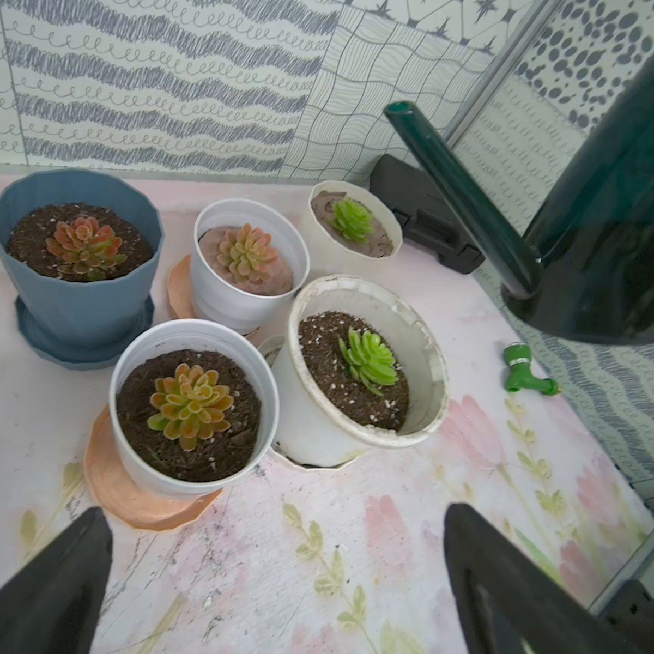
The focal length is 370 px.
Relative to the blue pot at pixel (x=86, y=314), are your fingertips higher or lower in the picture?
In the picture, the fingertips appear lower than the blue pot at pixel (x=86, y=314).
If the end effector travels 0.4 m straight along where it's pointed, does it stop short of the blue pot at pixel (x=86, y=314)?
No.
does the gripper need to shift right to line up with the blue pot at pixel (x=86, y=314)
No.
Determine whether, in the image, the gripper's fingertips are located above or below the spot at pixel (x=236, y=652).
The gripper's fingertips appear above the spot at pixel (x=236, y=652) in the image.
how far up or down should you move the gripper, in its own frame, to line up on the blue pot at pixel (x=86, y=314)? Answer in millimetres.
The gripper's vertical error to the blue pot at pixel (x=86, y=314), expressed in its own frame, is 55 mm down.
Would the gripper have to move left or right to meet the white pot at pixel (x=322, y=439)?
That's right.
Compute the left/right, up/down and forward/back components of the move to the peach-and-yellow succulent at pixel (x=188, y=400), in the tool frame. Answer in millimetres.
Go 69 mm to the left, 92 mm down and 163 mm forward.
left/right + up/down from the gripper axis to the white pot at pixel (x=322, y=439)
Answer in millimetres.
The alignment correction needed for the white pot at pixel (x=322, y=439) in the gripper's own frame is 42 mm to the right and 156 mm down.
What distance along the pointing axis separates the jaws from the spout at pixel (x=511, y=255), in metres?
Close to 0.158 m.
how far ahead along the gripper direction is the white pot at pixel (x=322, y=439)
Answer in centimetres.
The white pot at pixel (x=322, y=439): 19.1 cm.
